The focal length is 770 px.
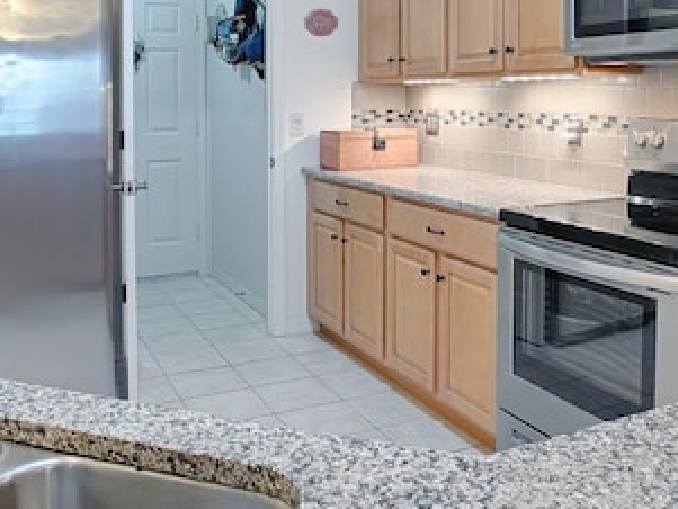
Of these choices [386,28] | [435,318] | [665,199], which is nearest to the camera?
[665,199]

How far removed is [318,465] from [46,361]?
2477mm

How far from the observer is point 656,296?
1928 mm

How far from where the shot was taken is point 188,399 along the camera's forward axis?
132 inches

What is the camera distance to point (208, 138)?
557cm

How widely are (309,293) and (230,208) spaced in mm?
1276

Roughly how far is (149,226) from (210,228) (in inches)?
16.6

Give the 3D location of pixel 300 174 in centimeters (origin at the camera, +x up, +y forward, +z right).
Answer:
(44, 410, -20)

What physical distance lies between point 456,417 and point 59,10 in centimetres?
211

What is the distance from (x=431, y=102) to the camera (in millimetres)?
3984

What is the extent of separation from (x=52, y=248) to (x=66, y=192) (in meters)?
0.21

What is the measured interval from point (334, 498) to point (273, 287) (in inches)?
139

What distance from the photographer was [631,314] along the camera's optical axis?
2032 millimetres

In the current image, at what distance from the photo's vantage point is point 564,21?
2.60 metres

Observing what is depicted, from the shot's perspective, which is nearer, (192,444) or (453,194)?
(192,444)

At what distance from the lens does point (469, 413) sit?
9.40 ft

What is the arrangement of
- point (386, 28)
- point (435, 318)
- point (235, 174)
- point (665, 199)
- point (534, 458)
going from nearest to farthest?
point (534, 458) < point (665, 199) < point (435, 318) < point (386, 28) < point (235, 174)

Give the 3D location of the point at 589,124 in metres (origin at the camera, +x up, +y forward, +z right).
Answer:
(0.52, 2.98, 1.00)

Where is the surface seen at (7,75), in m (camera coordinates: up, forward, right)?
(0.64, 2.74, -1.18)

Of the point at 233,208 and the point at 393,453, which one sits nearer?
the point at 393,453

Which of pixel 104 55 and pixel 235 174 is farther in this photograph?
pixel 235 174

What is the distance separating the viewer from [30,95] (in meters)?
2.78

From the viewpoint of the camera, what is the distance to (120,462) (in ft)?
2.87
